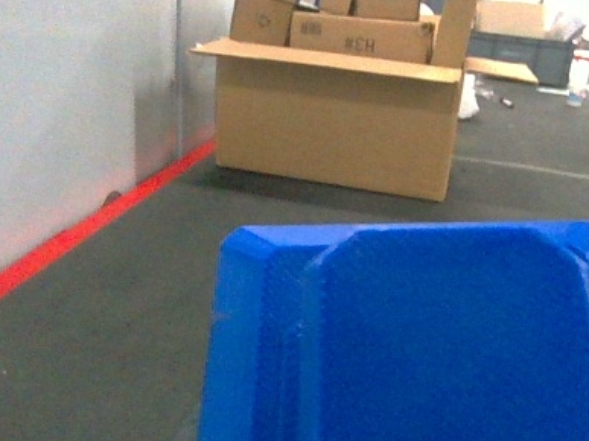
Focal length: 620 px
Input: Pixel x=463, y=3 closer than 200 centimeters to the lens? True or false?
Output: True.
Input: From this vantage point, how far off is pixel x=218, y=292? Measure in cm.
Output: The camera is 7.0 centimeters from pixel x=218, y=292.
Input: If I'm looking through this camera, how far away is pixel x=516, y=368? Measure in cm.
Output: Depth: 6.2 centimeters.
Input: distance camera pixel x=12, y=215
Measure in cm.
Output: The depth is 81.2 centimeters.
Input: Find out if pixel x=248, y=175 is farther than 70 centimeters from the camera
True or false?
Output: True.
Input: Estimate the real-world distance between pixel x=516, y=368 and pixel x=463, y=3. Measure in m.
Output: Close to 1.078 meters.
